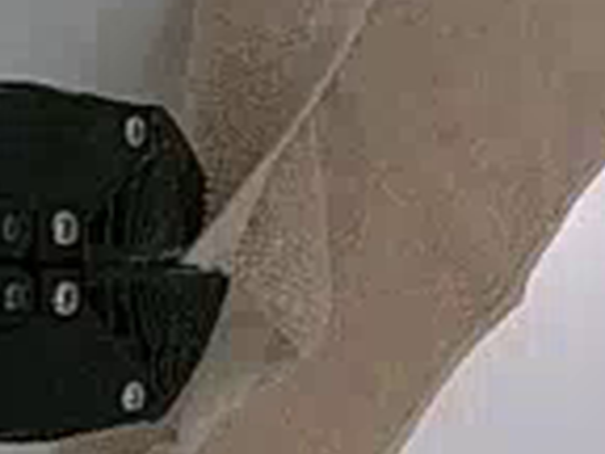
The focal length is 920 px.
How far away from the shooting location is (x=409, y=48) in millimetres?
389

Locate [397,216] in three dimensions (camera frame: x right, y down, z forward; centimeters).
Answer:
(4.0, -0.4, 38.9)

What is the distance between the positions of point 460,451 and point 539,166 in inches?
5.56

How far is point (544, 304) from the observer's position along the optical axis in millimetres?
440

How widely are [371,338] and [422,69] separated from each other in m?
0.116

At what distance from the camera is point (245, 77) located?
33.9 cm

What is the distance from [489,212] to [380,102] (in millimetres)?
77

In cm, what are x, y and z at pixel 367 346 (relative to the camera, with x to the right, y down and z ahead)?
(2.8, 5.0, 38.3)

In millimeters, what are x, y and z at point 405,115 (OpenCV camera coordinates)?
(44, -47, 389)

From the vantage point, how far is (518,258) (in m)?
0.427

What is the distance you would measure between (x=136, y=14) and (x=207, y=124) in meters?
0.042

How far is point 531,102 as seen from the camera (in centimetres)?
42.7

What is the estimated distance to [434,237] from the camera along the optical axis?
40.0 centimetres

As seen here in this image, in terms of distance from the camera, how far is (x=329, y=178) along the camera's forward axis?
1.214 ft

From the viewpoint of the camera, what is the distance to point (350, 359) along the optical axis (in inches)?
14.95

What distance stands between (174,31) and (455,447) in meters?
0.217

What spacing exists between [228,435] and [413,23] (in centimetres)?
18.3

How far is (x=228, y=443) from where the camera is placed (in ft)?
1.158
